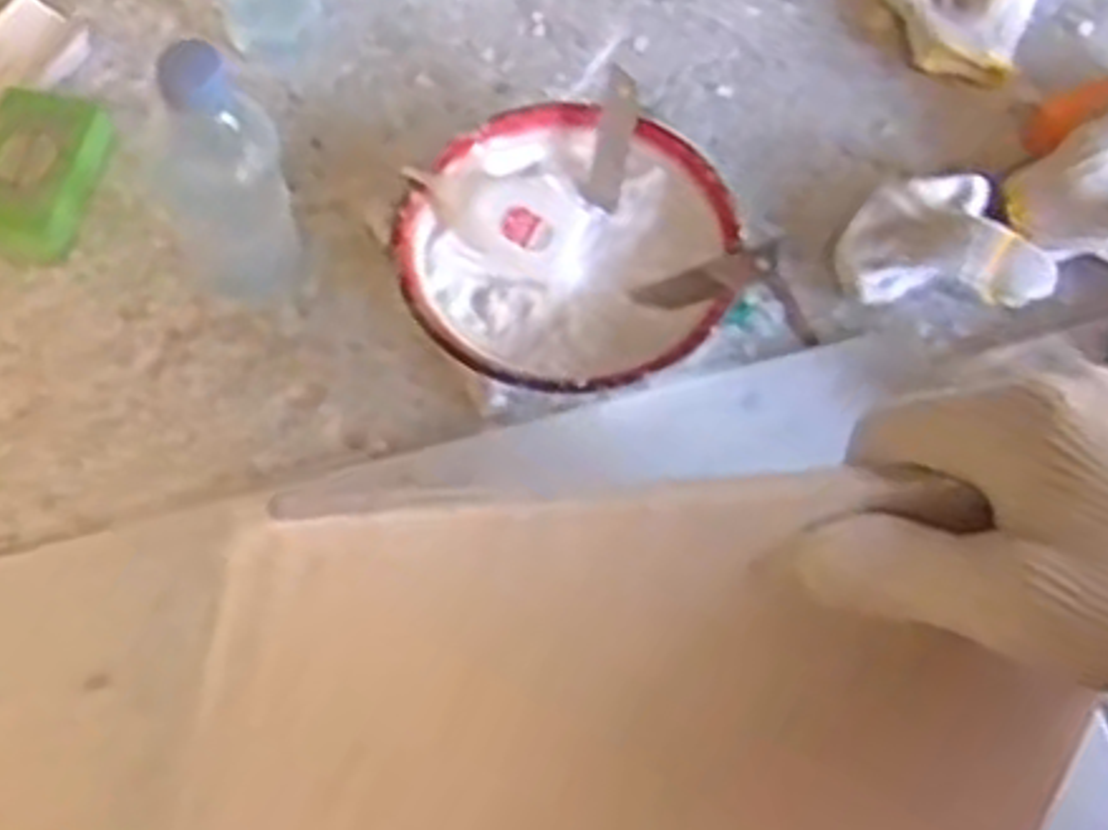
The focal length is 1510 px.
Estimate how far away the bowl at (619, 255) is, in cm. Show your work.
Edges: (390, 237), (743, 239)
True size ≈ 18.5 cm
Apparent size = √((743 - 390)² + (239 - 237)²) = 353 px
Distance from the camera = focal length · true size / apparent size = 1510 · 18.5 / 353 = 79.1 cm
